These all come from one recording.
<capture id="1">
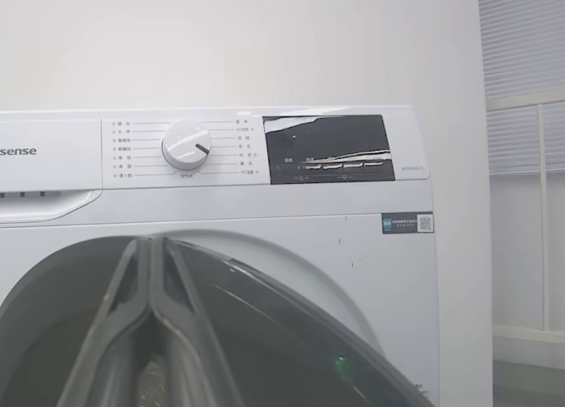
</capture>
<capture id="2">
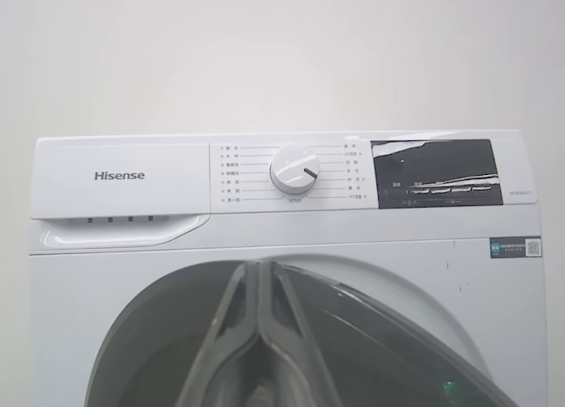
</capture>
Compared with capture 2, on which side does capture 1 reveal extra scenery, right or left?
Right.
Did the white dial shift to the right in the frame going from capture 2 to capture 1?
No.
